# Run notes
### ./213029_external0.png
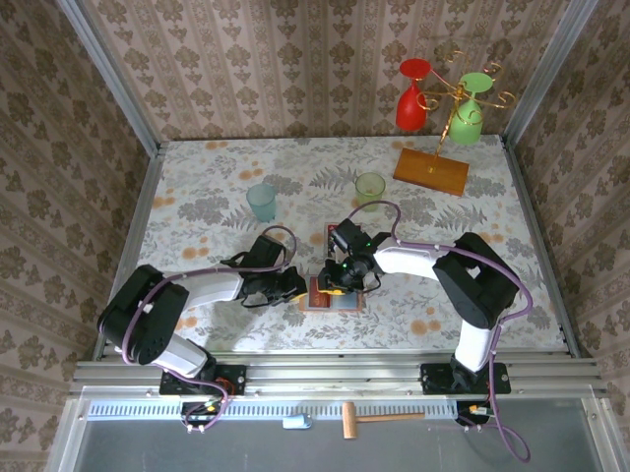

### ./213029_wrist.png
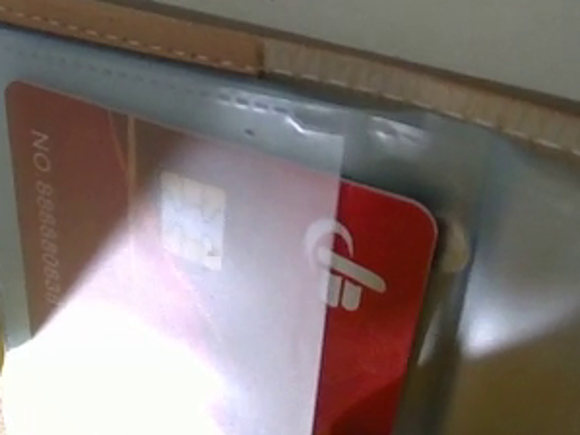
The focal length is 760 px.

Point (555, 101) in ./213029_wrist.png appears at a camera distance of 0.069 m.
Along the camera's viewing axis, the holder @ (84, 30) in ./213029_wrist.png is 0.086 m out.
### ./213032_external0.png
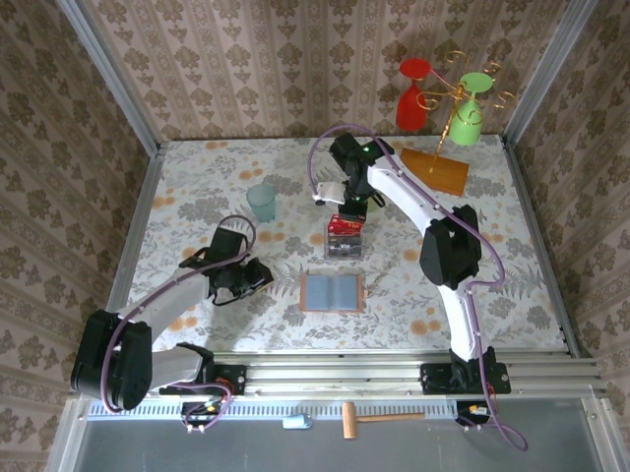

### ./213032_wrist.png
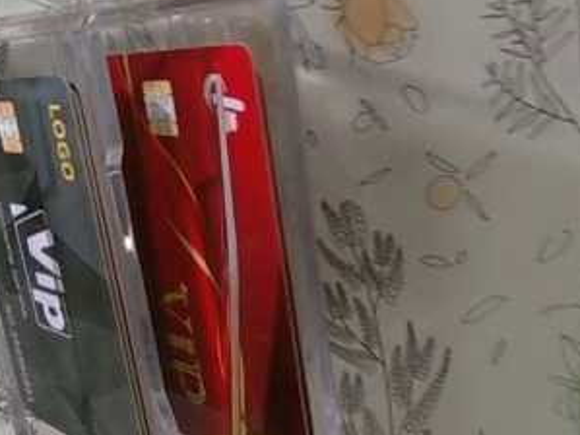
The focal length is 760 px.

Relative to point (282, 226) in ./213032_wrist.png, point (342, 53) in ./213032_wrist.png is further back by 0.049 m.
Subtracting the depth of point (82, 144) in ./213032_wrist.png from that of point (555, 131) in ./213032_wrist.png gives 0.060 m.
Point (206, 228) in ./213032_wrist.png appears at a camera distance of 0.144 m.
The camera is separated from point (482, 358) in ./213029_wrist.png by 0.078 m.
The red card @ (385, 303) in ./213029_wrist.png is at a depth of 0.080 m.
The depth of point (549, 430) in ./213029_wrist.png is 0.077 m.
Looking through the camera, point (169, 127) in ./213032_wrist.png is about 0.143 m away.
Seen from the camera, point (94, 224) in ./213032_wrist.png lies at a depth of 0.142 m.
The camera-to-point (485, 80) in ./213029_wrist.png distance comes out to 0.071 m.
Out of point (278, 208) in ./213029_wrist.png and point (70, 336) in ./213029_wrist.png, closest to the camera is point (278, 208) in ./213029_wrist.png.
